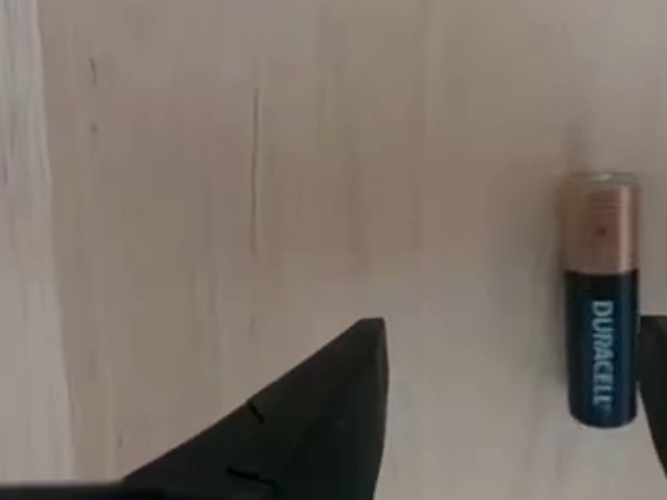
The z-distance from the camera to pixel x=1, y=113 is 12.7 centimeters.
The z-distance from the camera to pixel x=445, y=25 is 11.4 centimeters.
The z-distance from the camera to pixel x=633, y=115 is 11.5 centimeters.
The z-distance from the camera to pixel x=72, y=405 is 14.4 centimeters.
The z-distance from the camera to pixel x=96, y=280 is 13.5 centimeters.
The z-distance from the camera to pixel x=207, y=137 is 12.4 centimeters.
